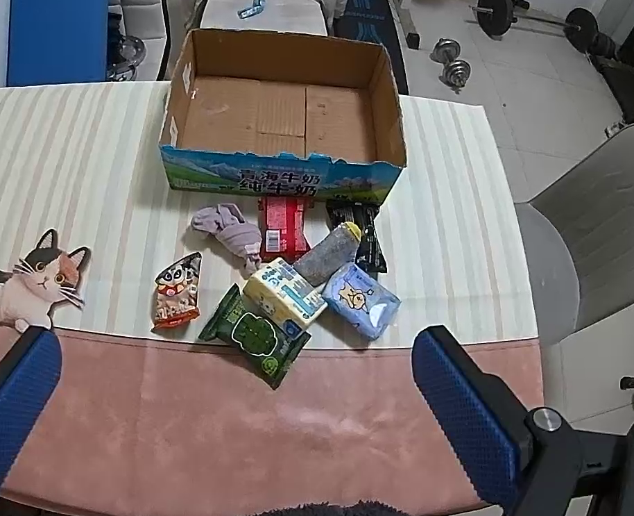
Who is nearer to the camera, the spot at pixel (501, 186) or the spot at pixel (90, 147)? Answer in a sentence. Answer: The spot at pixel (90, 147) sits closer.
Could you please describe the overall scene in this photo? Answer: A table with a striped cloth holds an open cardboard carton and a cluster of small packets and rolled-up cloth items. A pinkish cover lies along the near side, and a cat-shaped decoration is on the left. Dumbbells and a barbell rest on the tiled floor in the background.
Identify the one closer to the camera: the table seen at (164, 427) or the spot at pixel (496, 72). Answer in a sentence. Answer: That would be the table seen at (164, 427).
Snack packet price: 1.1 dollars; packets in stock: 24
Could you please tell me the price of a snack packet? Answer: The snack packet costs 1.1 dollars.
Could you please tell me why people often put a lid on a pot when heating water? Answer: A lid keeps heat and steam in, so the water heats up faster.
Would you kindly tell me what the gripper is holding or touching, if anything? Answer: No gripper is plainly visible, and nothing appears to be held.
